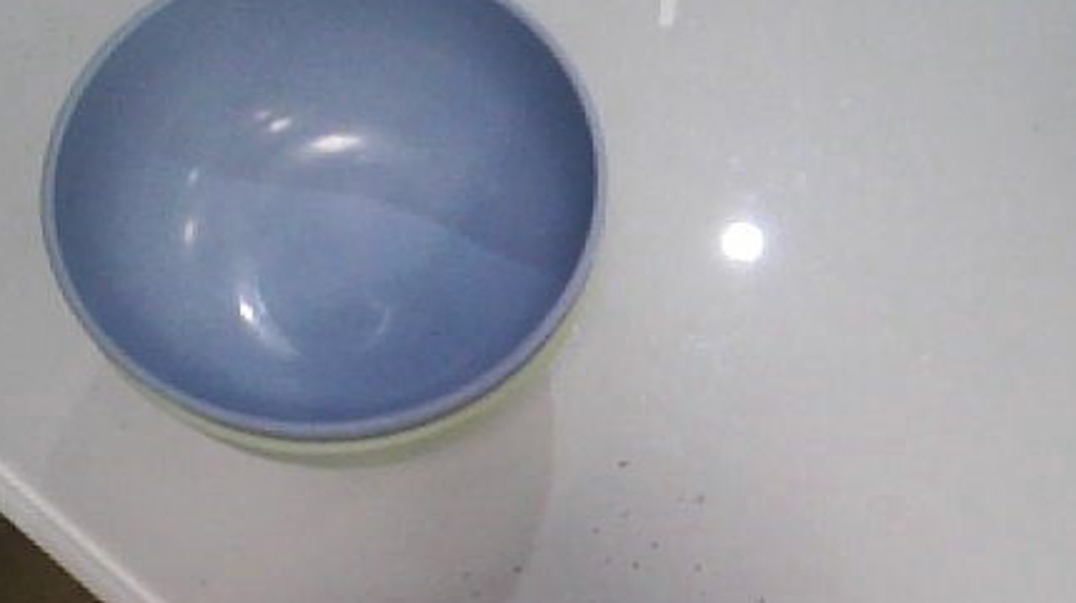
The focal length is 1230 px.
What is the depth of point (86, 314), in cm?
28.9
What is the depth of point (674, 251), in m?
0.38
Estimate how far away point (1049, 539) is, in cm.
34.0
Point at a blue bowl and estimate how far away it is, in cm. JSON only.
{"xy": [326, 166], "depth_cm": 36.0}
